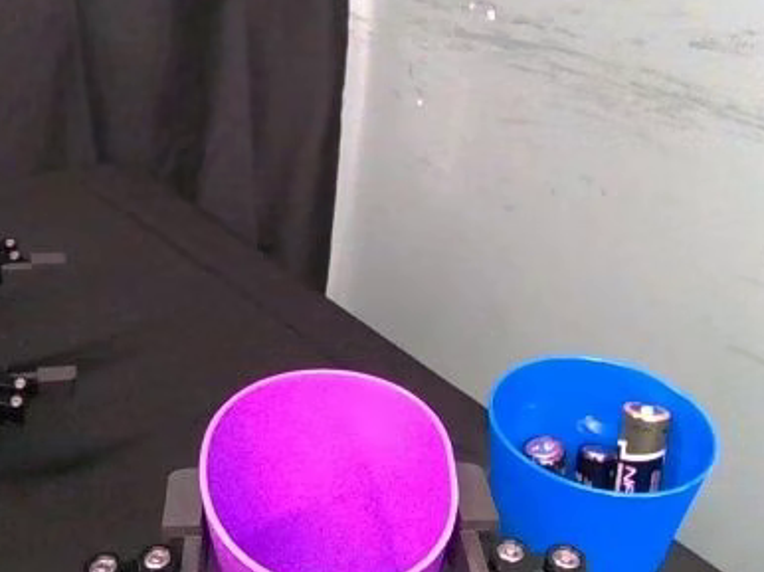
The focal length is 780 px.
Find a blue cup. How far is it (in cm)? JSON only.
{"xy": [571, 400], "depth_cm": 26.3}
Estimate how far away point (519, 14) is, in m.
0.772
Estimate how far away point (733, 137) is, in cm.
63.3
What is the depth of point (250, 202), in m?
1.002
